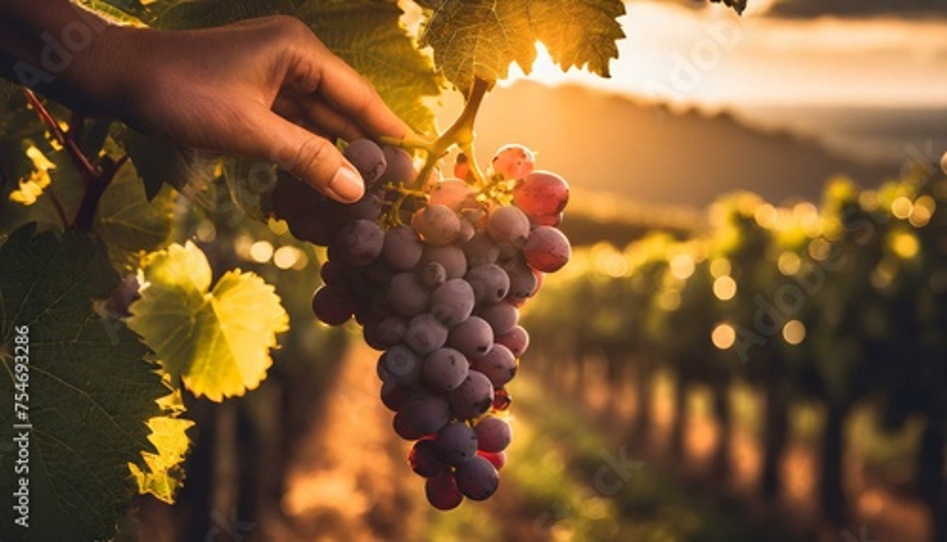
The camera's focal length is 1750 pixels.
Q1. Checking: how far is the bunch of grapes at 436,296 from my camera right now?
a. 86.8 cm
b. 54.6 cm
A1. a

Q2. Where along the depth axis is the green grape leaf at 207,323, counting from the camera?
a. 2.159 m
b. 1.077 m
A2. b

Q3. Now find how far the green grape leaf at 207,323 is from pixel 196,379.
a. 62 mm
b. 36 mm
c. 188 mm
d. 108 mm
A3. b

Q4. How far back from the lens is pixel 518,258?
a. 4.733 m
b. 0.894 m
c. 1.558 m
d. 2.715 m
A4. b

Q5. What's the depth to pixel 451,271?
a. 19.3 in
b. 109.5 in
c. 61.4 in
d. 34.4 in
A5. d

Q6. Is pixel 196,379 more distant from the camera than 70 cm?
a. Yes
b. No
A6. a

